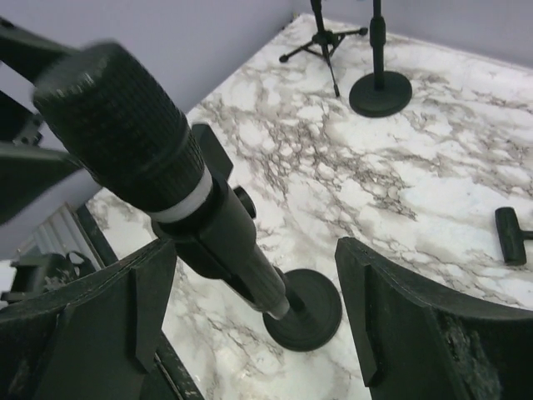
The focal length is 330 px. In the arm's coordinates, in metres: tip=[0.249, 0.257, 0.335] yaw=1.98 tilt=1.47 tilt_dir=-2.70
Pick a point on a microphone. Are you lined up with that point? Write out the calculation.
Microphone: at (112, 116)
Where the gripper would land if lowered vertically: (343, 355)
Gap right in the picture ≈ -0.024 m
Gap up in the picture ≈ 0.017 m
Picture right, in the arm's axes = (cos(yaw), sin(yaw)) = (cos(1.98), sin(1.98)) = (-0.398, 0.917)
Picture up, in the arm's axes = (-sin(yaw), cos(yaw)) = (-0.917, -0.398)
Move = gap right · picture right + gap up · picture up = -0.024 · (-0.398, 0.917) + 0.017 · (-0.917, -0.398) = (-0.006, -0.029) m
New position = tip + move = (0.249, 0.257) + (-0.006, -0.029) = (0.243, 0.228) m
Length of the move = √((-0.006)² + (-0.029)²) = 0.030 m
Lined up (within 0.02 m)? 0.030 ≥ 0.02, so no
